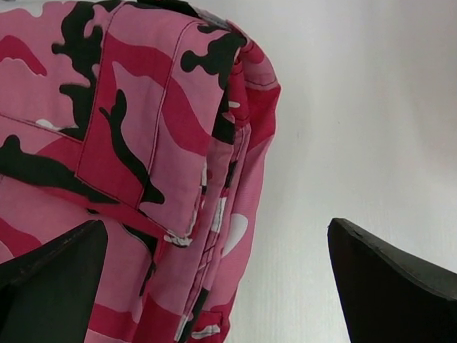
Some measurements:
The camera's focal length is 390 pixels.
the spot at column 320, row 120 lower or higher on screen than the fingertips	higher
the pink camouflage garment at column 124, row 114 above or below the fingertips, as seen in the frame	above
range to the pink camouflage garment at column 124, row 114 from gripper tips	17.2 cm
